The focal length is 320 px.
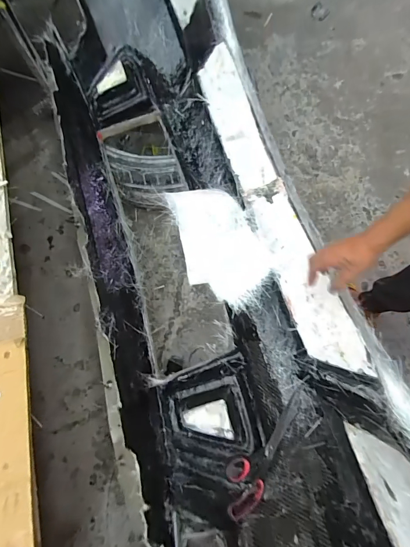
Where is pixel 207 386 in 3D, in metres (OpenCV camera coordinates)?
(0.006, 0.222, 0.680)

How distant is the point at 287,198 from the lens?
0.77m

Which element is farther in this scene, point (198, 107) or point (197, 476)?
point (198, 107)

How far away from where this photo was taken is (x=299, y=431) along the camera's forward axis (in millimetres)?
664

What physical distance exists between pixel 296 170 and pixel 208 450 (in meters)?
0.94

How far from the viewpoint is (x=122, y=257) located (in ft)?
2.72

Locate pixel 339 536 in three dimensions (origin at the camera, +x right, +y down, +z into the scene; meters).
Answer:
(0.209, 0.401, 0.536)

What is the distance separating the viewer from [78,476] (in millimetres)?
922

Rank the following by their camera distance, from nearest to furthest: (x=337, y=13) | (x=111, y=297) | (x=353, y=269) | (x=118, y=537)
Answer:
(x=353, y=269) → (x=111, y=297) → (x=118, y=537) → (x=337, y=13)

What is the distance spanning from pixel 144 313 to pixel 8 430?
0.38 metres

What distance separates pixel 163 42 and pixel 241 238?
640 mm

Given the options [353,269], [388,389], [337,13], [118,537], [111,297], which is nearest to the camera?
[353,269]

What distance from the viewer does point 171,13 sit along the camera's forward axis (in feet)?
2.73

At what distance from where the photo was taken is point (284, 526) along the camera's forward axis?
1.868 ft

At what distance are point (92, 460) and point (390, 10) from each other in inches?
83.59

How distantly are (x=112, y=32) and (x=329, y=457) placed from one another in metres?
1.15

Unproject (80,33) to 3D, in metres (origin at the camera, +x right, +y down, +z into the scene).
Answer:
(-0.336, -0.651, 0.828)

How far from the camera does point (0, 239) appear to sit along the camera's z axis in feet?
1.72

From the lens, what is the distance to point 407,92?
1.25m

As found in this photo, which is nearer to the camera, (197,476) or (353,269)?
(353,269)

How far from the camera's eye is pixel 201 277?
718 millimetres

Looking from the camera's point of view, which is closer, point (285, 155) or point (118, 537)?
point (118, 537)

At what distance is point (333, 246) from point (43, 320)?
0.88 metres
